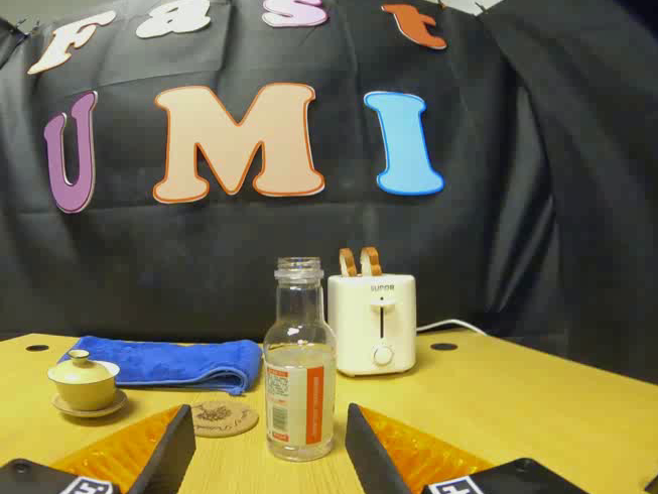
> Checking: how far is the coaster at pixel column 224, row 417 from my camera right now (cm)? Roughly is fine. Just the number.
33
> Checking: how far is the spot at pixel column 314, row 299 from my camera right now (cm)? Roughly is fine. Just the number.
28
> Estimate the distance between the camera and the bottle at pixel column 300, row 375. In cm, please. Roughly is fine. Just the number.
25
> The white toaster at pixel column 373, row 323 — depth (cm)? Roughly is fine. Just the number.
49
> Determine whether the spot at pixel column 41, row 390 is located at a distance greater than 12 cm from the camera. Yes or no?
yes
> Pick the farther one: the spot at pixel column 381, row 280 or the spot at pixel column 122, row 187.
spot at pixel column 122, row 187
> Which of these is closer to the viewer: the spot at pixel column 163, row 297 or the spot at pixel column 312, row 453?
spot at pixel column 312, row 453
